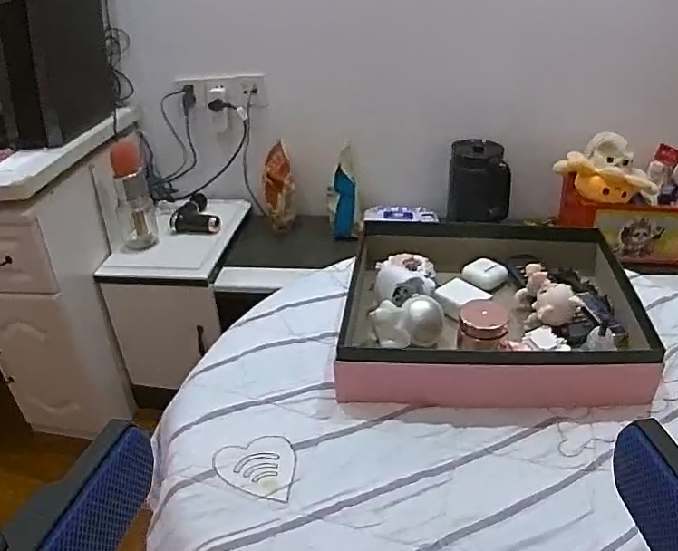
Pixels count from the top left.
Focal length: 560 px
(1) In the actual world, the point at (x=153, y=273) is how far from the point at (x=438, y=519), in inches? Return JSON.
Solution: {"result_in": 40}
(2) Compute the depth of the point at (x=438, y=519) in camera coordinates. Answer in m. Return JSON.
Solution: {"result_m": 0.36}
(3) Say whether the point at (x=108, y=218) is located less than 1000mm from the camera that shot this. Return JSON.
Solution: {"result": false}
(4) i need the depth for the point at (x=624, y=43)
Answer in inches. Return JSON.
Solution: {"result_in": 47}
